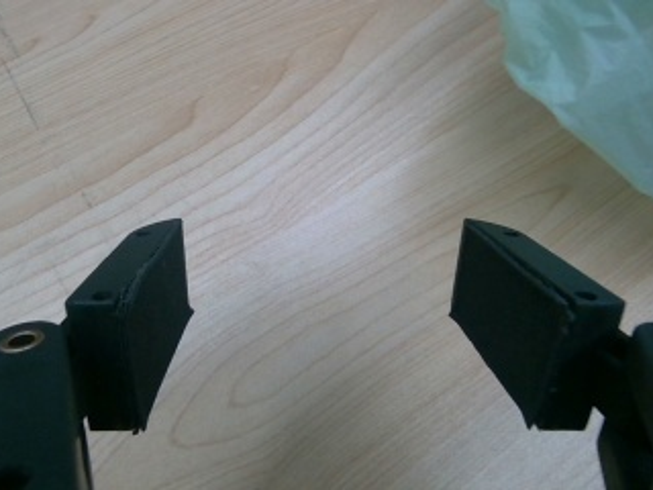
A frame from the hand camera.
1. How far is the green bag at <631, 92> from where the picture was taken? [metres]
0.122
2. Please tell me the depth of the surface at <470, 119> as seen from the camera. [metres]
0.204
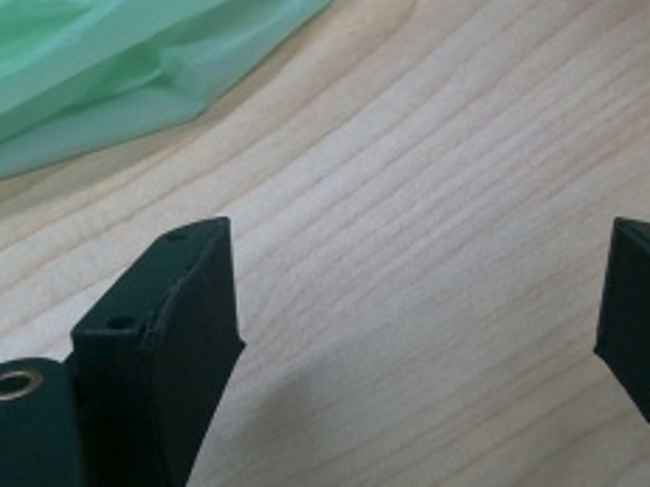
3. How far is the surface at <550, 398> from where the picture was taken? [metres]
0.111
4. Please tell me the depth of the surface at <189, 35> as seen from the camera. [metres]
0.161
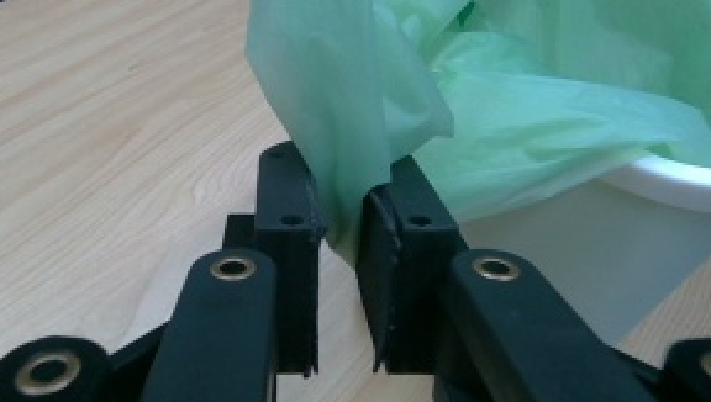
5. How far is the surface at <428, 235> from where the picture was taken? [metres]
0.081
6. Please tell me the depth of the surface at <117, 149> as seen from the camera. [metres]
0.330
